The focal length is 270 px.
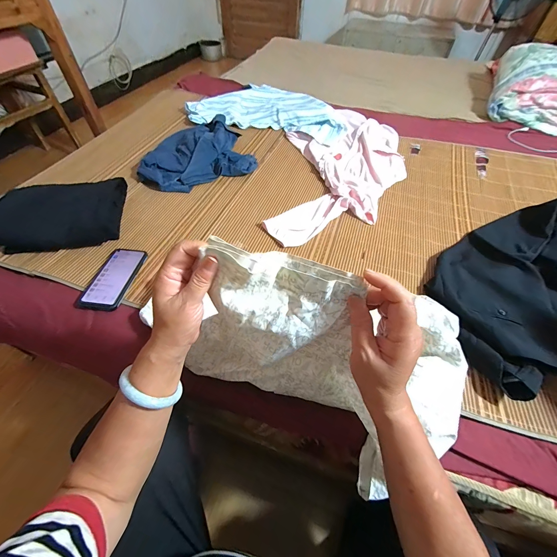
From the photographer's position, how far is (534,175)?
35.79 inches

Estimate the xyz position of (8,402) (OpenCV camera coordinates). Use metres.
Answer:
(-0.829, 0.382, 0.836)

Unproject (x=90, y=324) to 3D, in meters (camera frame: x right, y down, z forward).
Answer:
(-0.365, 0.089, 0.527)

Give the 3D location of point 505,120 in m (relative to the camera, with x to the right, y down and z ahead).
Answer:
(0.935, -0.651, 1.123)

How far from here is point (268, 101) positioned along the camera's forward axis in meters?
1.096

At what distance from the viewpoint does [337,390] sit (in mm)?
394

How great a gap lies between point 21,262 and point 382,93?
5.418ft

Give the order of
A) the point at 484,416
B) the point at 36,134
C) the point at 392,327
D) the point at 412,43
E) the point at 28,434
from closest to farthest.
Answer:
the point at 392,327 < the point at 484,416 < the point at 28,434 < the point at 36,134 < the point at 412,43

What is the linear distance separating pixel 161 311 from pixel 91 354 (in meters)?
0.370

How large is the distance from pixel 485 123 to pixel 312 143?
2.552 feet

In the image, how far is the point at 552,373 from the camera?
470mm

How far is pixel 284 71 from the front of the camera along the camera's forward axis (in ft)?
4.850

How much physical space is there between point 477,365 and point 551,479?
6.77 inches

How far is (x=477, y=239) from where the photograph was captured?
2.368ft

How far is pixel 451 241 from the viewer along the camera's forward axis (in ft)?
2.405

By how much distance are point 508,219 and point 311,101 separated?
0.789 metres

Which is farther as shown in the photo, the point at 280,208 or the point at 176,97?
the point at 176,97

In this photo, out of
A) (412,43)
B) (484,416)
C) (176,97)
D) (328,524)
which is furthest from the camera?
(412,43)

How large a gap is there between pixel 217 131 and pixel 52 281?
0.627 m

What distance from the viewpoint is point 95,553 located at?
25.8 centimetres

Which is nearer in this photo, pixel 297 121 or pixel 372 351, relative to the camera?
pixel 372 351

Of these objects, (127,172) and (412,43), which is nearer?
(127,172)

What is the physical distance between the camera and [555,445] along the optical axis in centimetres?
42.5
